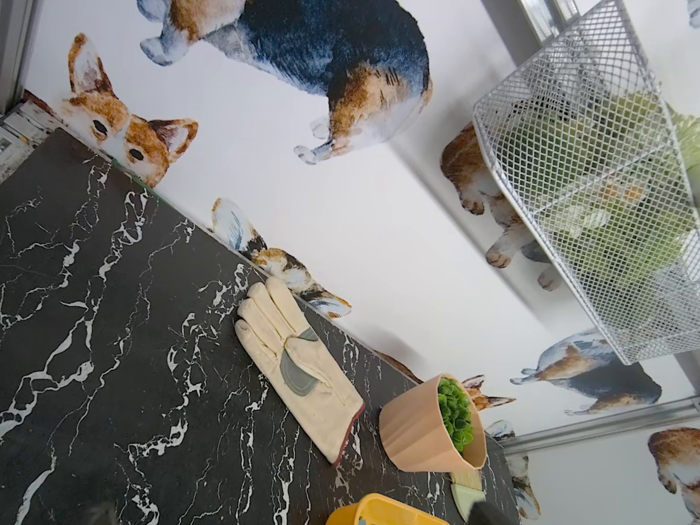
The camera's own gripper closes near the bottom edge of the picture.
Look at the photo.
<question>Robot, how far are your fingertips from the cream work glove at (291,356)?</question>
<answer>Roughly 41.5 cm.</answer>
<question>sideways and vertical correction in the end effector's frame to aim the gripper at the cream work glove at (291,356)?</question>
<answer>0.7 cm to the left, then 18.9 cm down.</answer>
